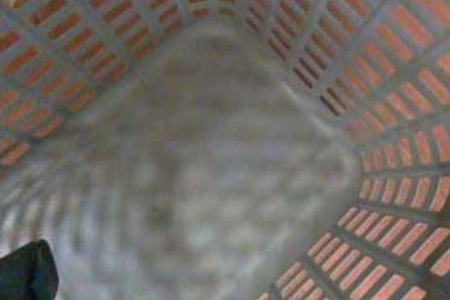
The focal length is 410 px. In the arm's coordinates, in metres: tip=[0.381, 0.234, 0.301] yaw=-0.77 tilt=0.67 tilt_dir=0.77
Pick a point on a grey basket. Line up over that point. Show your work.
Grey basket: pixel (364, 68)
Where the gripper would land: (247, 219)
Error right in the picture ≈ 0.077 m
Error up in the picture ≈ 0.104 m
Picture right, in the arm's axes = (cos(yaw), sin(yaw)) = (cos(-0.77), sin(-0.77)) = (0.718, -0.696)
Picture up, in the arm's axes = (-sin(yaw), cos(yaw)) = (0.696, 0.718)
Move = error right × picture right + error up × picture up = 0.077 × (0.718, -0.696) + 0.104 × (0.696, 0.718) = (0.128, 0.021) m
Target = tip + move = (0.381, 0.234) + (0.128, 0.021) = (0.509, 0.255) m
Distance to move = √(0.128² + 0.021²) = 0.130 m
Lined up already (within 0.02 m)? 0.130 ≥ 0.02, so no
